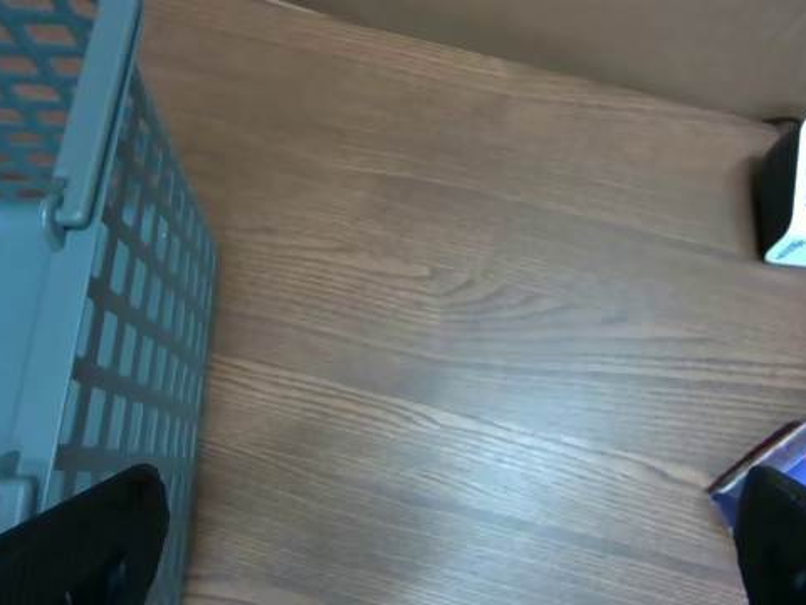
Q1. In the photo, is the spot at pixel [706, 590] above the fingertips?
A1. no

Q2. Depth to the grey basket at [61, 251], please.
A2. roughly 8 inches

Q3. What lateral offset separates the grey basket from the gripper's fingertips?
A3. left: 6 inches

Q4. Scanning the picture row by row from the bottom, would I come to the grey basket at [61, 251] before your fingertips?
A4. no

